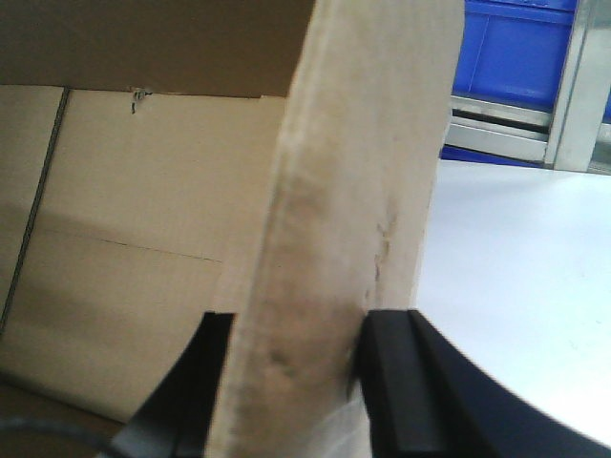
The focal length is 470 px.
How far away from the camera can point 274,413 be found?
2.88 inches

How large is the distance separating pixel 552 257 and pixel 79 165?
55.7cm

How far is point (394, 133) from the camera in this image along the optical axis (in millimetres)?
122

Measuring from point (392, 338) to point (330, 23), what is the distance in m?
0.060

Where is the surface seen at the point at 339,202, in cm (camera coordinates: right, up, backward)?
(0.6, 0.2, -8.6)

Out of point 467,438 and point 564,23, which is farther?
point 564,23

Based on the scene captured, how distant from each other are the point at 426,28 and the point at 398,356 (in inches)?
3.60

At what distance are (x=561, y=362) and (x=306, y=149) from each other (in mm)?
531

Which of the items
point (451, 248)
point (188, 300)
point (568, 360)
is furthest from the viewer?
point (451, 248)

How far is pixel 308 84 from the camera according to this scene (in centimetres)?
7.8

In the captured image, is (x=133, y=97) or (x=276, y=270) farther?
(x=133, y=97)

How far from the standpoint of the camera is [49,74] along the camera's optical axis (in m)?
0.396

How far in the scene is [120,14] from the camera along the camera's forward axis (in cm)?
29.4

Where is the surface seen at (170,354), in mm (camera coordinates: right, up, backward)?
(-101, -105, -355)

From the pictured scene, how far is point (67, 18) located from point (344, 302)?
30.3cm

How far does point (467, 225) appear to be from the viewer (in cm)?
68.3

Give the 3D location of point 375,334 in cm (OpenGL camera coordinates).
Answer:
(1.4, -2.5, -9.7)

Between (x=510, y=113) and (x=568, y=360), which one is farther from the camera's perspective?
(x=510, y=113)

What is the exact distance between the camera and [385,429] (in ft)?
0.254

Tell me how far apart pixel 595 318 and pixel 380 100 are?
552 millimetres

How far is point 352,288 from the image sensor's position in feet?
0.324

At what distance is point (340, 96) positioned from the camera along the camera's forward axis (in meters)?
0.083

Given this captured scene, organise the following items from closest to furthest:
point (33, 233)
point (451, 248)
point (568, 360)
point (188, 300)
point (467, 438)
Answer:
point (467, 438) → point (188, 300) → point (33, 233) → point (568, 360) → point (451, 248)
